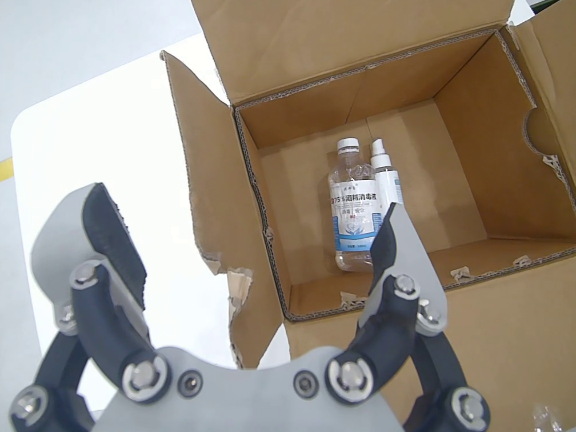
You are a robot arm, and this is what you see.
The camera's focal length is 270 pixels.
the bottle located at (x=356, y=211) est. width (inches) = 2.3
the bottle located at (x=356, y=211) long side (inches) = 7.2
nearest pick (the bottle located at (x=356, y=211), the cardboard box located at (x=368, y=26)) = cardboard box
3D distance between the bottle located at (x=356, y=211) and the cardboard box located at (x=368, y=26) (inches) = 8.3
